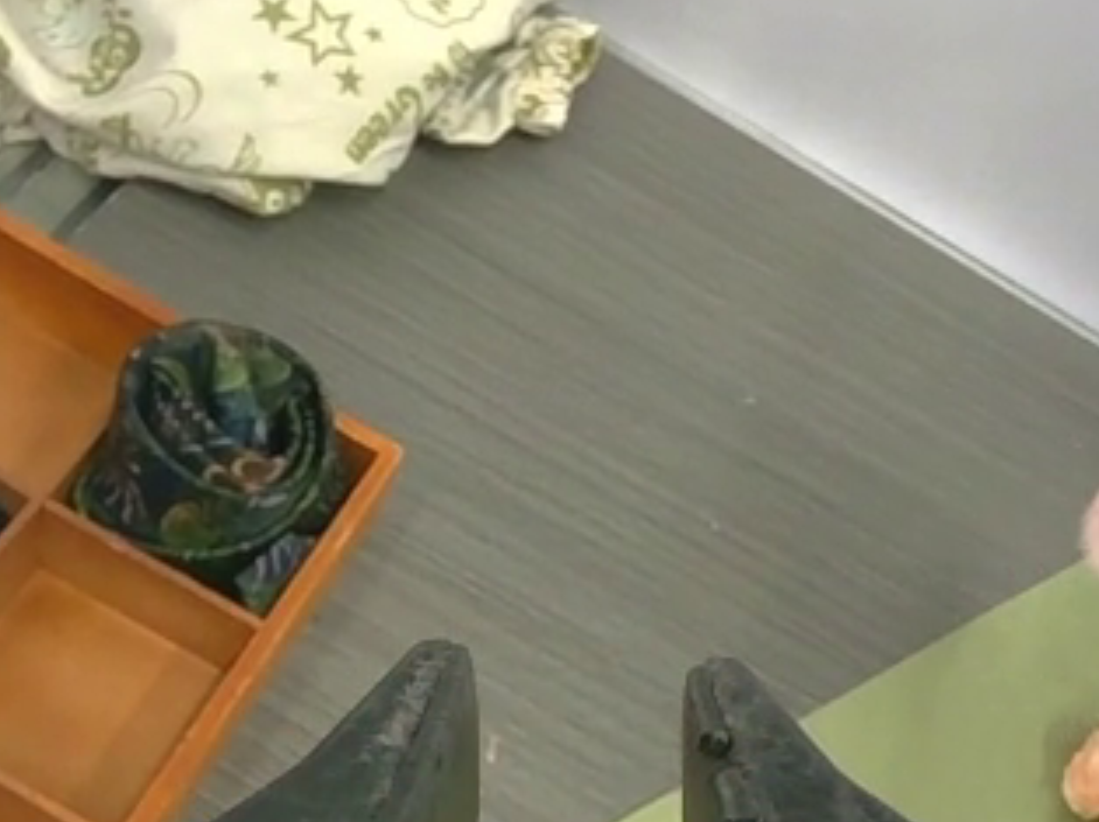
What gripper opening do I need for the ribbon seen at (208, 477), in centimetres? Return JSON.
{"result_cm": 8}
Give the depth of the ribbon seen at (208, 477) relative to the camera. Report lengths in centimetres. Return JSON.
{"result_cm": 48}
